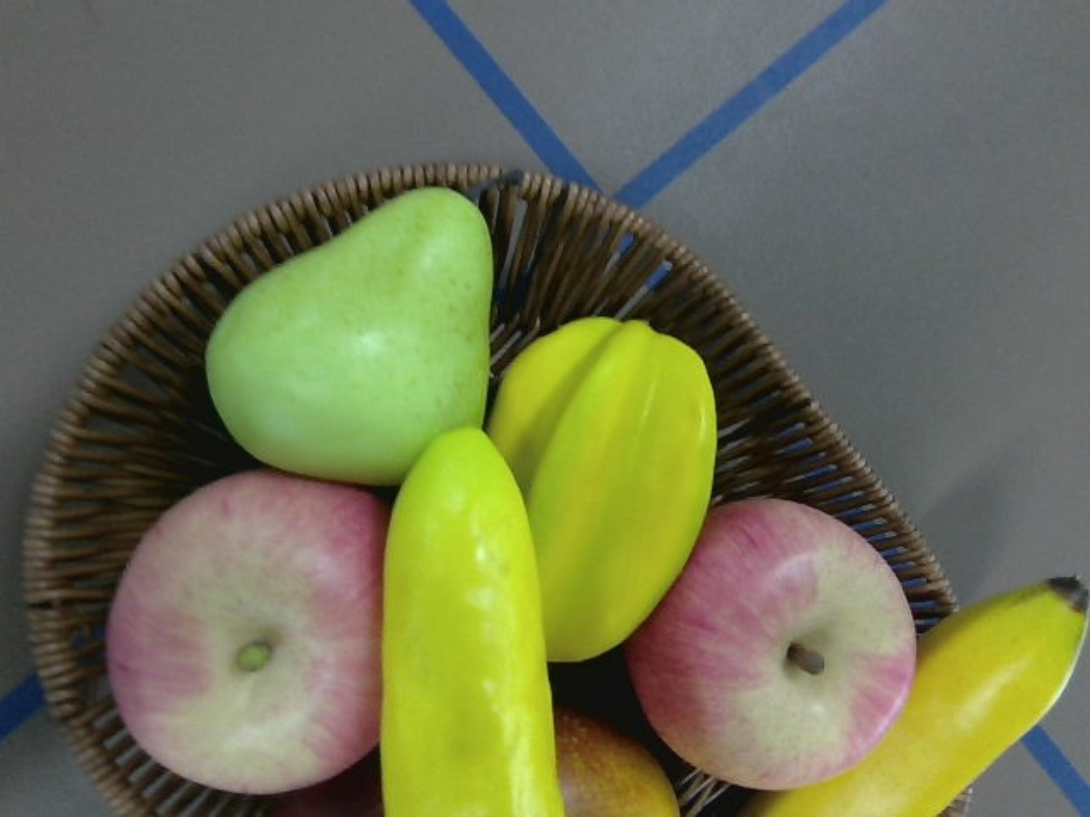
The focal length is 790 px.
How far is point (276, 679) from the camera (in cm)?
18.4
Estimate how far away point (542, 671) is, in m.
0.180
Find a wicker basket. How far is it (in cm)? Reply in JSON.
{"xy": [138, 438], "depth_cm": 23.0}
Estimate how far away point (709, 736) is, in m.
0.211
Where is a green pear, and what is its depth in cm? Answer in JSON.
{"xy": [349, 356], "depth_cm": 19.7}
